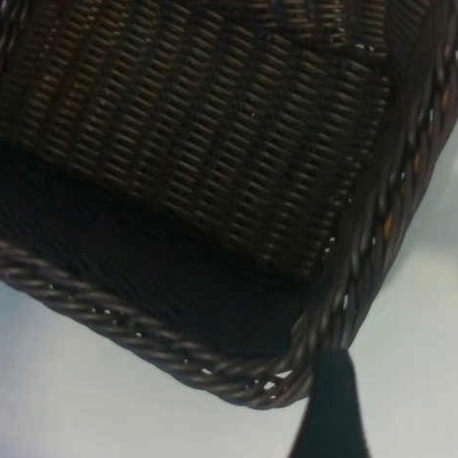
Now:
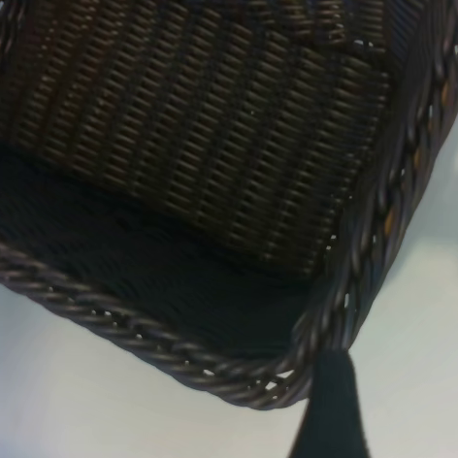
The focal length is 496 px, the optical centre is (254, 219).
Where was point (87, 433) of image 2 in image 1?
[85, 431]
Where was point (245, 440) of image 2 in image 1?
[241, 441]
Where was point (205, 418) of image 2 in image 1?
[202, 419]
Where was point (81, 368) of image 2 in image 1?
[80, 366]
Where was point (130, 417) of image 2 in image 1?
[127, 416]
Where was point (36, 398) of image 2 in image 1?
[34, 396]
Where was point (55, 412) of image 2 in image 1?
[53, 411]
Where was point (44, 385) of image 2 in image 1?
[42, 383]
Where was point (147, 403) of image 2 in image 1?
[144, 402]
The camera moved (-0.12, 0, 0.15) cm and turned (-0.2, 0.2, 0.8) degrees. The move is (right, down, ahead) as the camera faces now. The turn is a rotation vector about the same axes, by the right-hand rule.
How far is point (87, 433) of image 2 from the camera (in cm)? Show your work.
Same point in image 1: (85, 431)
Lens distortion: small
Without the rotation = (85, 431) rotated by (0.2, -0.2, -0.8) degrees = (86, 432)
Shift in x = 86 - 87 = -1 px, too small to triangulate
Depth by eye: about 30.2 cm
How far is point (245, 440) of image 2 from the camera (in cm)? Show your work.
Same point in image 1: (241, 441)
Lens distortion: small
Without the rotation = (241, 441) rotated by (0.2, -0.2, -0.8) degrees = (242, 439)
Shift in x = 242 - 245 = -3 px, too small to triangulate
Depth by eye: about 28.1 cm
